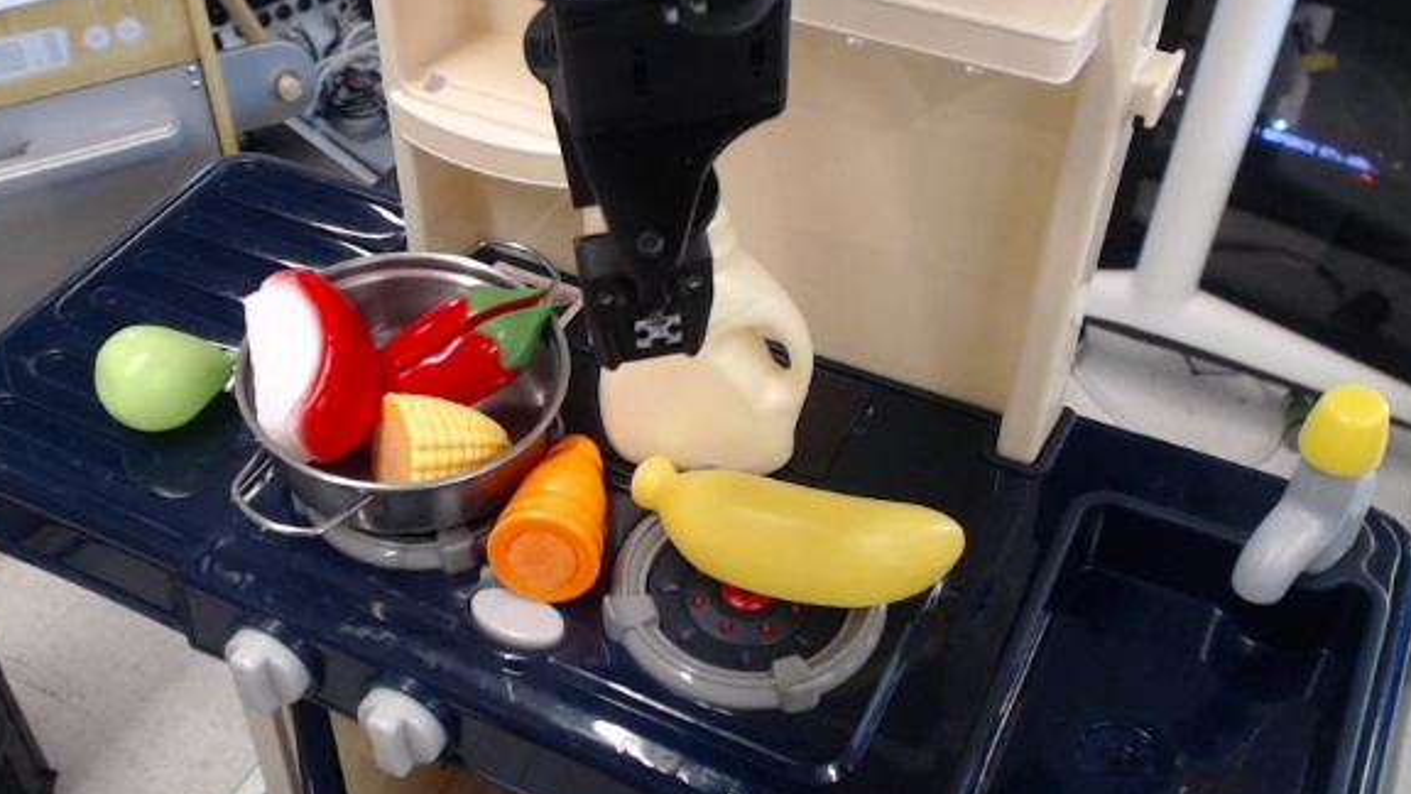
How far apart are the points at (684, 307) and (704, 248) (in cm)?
1.4
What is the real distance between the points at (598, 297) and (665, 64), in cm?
5.0
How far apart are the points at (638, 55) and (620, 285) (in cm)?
4.7
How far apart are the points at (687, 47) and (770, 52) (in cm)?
1.8
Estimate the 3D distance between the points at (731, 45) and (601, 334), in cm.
6.9
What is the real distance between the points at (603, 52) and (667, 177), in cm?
3.0
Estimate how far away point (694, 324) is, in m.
0.33
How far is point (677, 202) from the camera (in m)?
0.31
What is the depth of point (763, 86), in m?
0.31
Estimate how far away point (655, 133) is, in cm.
31.5
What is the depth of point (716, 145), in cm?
31.3
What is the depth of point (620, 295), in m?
0.32
